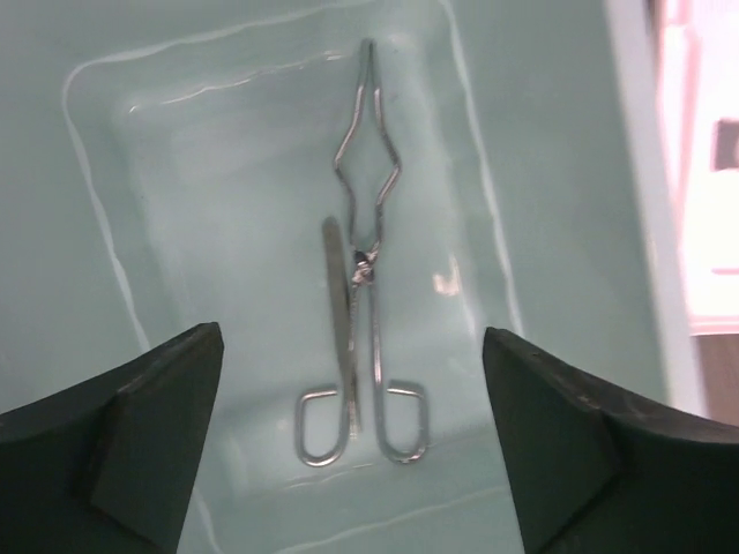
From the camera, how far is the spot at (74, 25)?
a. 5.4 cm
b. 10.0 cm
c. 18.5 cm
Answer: c
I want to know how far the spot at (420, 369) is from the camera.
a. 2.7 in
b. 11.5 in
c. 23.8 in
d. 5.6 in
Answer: b
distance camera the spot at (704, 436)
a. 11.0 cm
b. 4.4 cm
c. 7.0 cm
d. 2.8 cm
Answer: c
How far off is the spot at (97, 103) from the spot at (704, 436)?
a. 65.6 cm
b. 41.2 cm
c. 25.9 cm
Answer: c
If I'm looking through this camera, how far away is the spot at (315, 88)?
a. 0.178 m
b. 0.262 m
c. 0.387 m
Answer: b
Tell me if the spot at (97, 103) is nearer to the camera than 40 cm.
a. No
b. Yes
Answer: b
